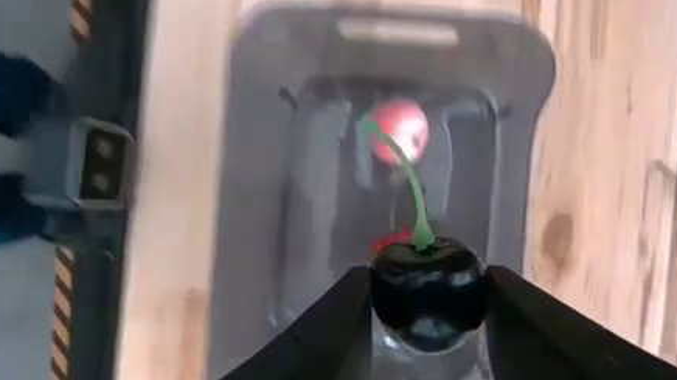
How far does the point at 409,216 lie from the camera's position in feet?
0.943

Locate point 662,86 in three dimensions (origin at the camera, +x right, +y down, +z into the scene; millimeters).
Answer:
(188, -61, 275)

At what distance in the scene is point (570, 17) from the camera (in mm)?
283

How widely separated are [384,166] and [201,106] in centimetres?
11.4

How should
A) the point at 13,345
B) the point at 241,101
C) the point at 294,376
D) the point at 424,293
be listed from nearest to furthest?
the point at 294,376 → the point at 424,293 → the point at 241,101 → the point at 13,345

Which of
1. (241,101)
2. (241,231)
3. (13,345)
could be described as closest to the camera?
(241,101)

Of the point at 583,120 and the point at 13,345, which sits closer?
the point at 583,120

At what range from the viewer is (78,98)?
0.270m

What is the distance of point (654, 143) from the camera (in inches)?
10.81

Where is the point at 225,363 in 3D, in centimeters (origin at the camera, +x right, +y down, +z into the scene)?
(-6.3, 10.0, 29.2)

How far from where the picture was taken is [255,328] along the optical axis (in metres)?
0.293

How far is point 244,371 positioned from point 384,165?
230 mm

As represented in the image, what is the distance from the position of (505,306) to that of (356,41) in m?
0.193

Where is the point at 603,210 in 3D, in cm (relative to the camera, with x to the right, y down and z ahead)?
(15.3, 1.2, 27.7)

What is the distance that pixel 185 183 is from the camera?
306mm

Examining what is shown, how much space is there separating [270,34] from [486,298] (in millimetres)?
178

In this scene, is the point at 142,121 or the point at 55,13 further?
the point at 55,13

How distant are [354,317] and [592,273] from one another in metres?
0.245

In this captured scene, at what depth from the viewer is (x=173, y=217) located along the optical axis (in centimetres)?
30.6

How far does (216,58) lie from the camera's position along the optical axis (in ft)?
1.006

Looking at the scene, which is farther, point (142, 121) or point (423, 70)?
point (142, 121)

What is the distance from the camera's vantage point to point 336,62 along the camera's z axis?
0.933 ft

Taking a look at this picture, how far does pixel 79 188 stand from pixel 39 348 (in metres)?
1.137
